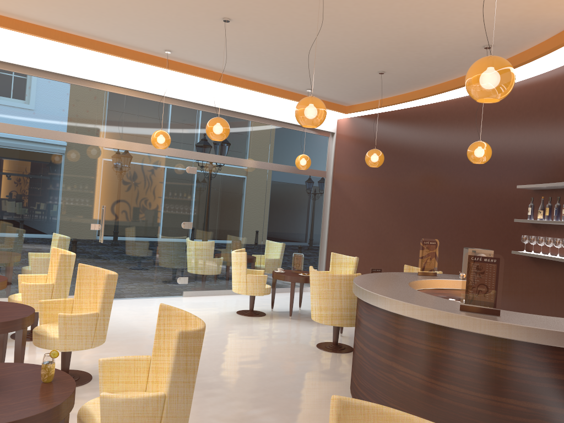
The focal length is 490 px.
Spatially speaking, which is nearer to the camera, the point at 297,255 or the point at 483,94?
the point at 483,94

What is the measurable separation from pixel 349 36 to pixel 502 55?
2109mm

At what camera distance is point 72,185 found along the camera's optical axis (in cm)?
765

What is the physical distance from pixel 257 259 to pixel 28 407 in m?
7.51

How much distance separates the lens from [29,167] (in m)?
7.28

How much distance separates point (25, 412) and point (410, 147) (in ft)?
26.0

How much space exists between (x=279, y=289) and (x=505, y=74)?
7.67 meters

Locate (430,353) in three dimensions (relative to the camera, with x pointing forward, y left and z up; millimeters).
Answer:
(3426, -1041, -999)

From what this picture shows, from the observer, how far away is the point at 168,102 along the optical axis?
27.9 ft

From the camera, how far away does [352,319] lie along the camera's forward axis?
5952 mm

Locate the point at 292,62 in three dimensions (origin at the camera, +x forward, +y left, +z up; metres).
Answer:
(7.56, -0.17, 2.31)

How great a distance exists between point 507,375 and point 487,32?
427 centimetres

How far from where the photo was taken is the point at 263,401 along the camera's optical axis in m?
4.33

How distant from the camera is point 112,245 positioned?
26.4ft

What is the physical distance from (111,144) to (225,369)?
453 cm

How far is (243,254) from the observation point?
7.53m

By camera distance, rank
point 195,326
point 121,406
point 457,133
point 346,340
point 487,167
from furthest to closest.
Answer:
1. point 457,133
2. point 487,167
3. point 346,340
4. point 195,326
5. point 121,406

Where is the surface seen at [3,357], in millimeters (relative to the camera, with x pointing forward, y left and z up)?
(4366, 2494, -1307)

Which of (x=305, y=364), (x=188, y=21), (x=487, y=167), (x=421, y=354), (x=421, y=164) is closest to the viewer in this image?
(x=421, y=354)

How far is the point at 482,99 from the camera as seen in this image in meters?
3.24

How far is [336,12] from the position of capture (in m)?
5.58

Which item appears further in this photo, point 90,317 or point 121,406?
point 90,317

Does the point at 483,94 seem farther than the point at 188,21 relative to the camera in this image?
No
